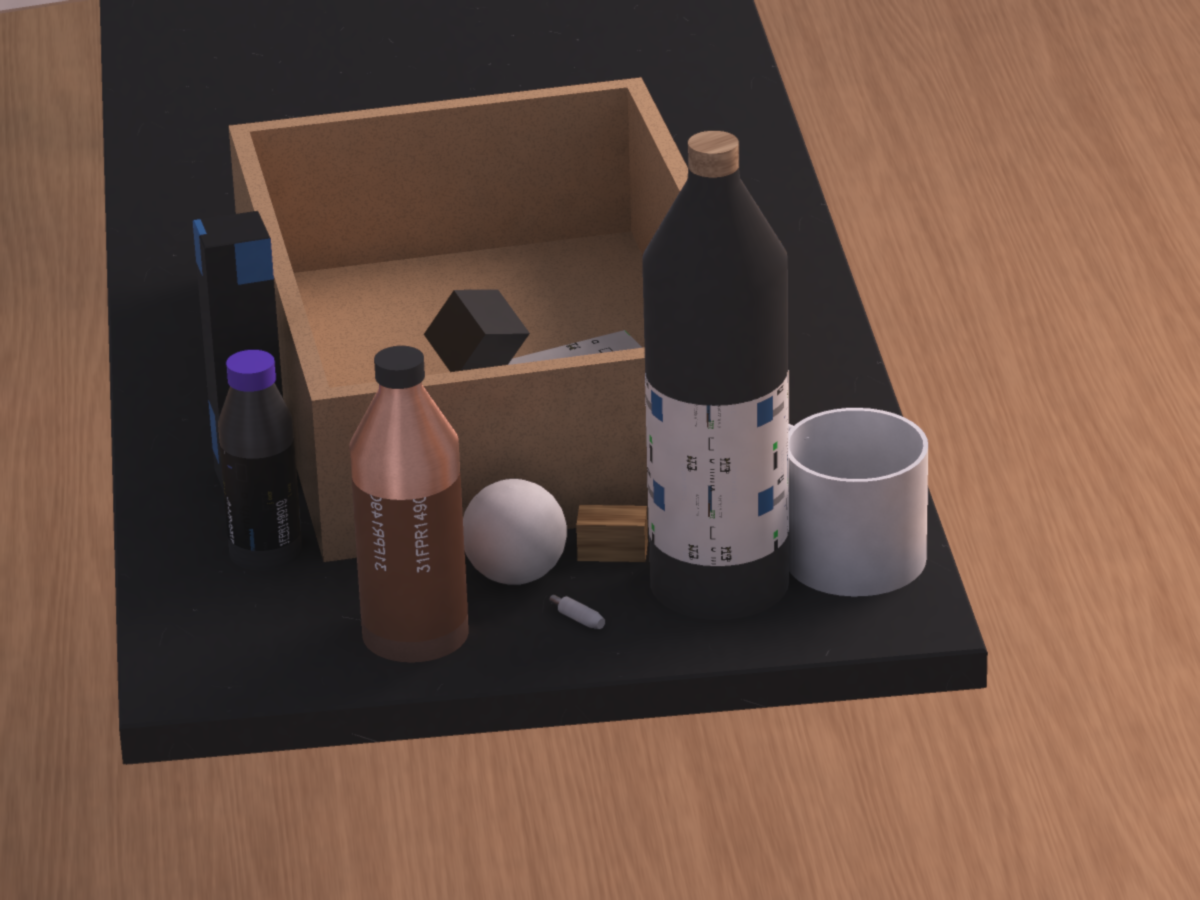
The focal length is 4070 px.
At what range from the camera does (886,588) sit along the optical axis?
100.91 inches

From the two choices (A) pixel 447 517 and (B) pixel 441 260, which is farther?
(B) pixel 441 260

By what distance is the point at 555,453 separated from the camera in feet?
8.560

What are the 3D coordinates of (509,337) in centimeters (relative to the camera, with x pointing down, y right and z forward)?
(-7.5, -6.1, 272.8)

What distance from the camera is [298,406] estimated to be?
2645mm

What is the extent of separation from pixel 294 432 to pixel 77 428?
162.6 cm

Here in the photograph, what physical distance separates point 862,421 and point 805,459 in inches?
1.72

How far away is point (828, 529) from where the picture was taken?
2.541 m

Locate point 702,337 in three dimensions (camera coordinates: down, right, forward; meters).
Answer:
(-0.067, 0.061, 2.440)

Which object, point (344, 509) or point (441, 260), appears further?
point (441, 260)

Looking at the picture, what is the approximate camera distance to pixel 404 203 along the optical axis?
9.627 ft

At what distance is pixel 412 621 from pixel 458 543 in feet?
0.184

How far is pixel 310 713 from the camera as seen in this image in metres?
2.472

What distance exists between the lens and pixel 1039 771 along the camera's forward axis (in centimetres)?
370.8

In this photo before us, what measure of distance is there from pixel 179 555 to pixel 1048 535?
1.598 meters

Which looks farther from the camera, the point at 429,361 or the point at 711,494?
the point at 429,361

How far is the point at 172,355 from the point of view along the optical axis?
2.851 metres
